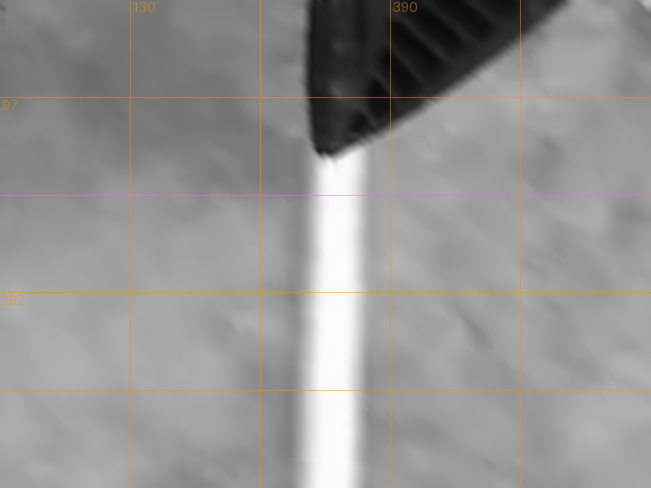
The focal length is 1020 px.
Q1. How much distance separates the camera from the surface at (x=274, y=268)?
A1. Maybe 0.157 m.

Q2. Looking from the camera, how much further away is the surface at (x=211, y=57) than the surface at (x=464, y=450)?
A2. That's about 0.024 m.

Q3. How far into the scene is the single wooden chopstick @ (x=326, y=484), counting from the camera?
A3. Around 0.146 m.

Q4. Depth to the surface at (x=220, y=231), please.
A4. The surface at (x=220, y=231) sits about 0.160 m away.

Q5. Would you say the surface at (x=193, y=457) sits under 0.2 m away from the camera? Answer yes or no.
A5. Yes

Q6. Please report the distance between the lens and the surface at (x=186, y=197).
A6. It's 0.162 m away.

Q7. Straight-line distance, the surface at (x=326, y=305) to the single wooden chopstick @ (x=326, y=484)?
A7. 0.027 m

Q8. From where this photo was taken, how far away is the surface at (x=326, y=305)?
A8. 0.154 m, roughly.

